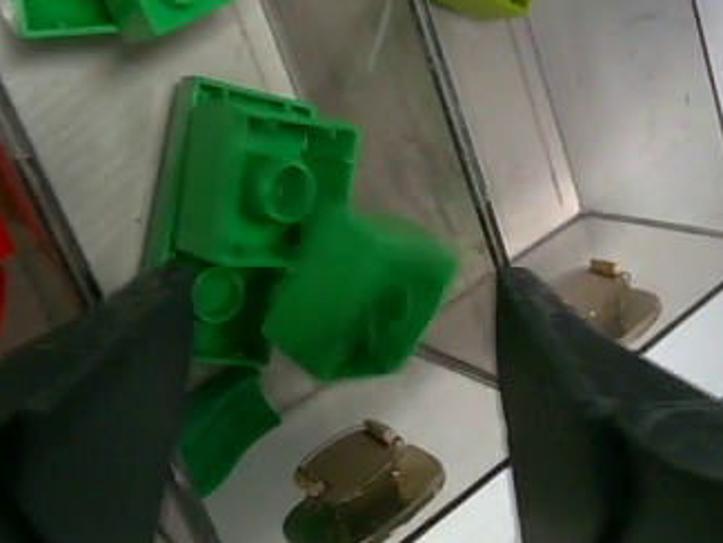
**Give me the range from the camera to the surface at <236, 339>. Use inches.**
8.0

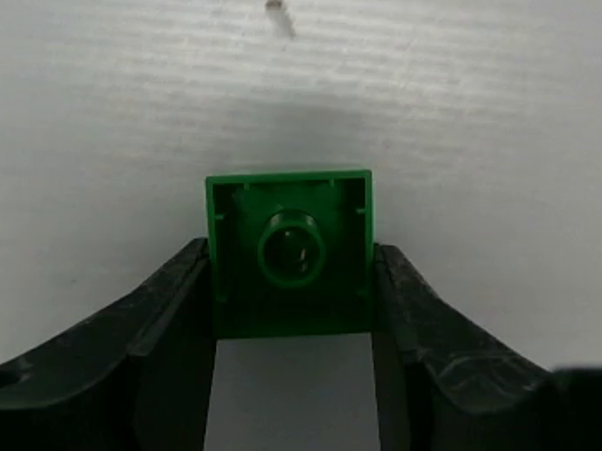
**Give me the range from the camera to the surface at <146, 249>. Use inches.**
6.0

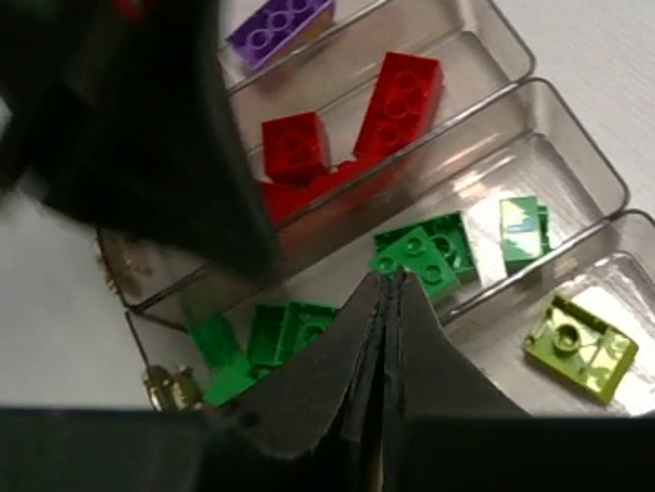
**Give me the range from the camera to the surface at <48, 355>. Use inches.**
17.0

